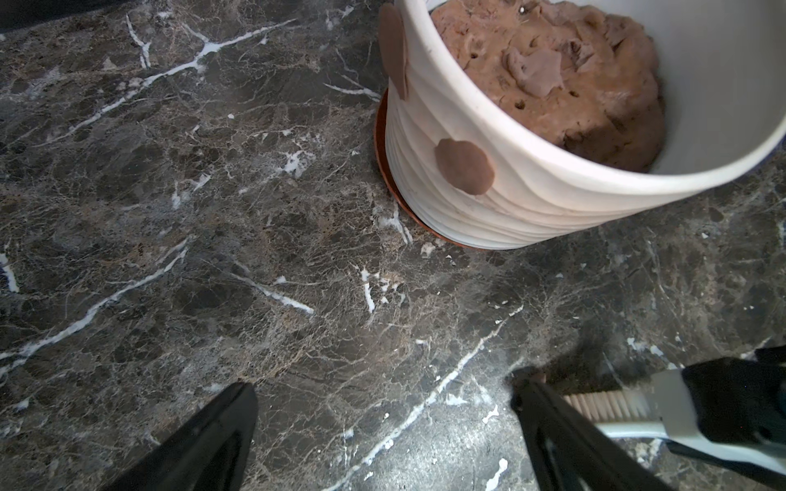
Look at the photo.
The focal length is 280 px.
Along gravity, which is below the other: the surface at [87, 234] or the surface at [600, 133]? the surface at [87, 234]
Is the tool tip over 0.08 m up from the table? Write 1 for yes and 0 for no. 1
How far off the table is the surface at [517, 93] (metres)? ~0.113 m
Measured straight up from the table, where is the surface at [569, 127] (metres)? ~0.115 m
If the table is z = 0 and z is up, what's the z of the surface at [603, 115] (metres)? ~0.114 m
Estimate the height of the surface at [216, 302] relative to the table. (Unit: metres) ~0.000 m
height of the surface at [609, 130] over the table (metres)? ~0.114 m
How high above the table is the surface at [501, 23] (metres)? ~0.108 m
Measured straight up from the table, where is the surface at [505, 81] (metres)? ~0.111 m
